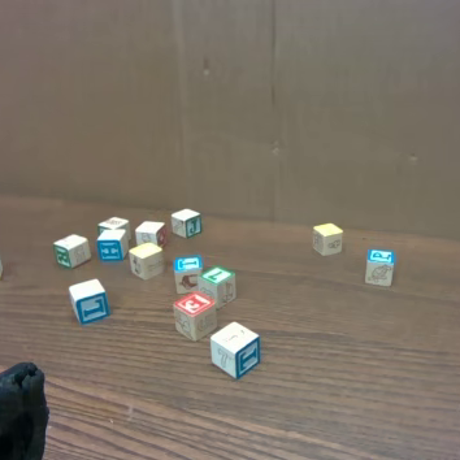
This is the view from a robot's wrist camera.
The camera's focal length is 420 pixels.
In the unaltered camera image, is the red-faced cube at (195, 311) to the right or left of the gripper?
left

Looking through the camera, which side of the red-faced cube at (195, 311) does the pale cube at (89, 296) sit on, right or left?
left

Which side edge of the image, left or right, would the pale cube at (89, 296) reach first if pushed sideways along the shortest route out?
left

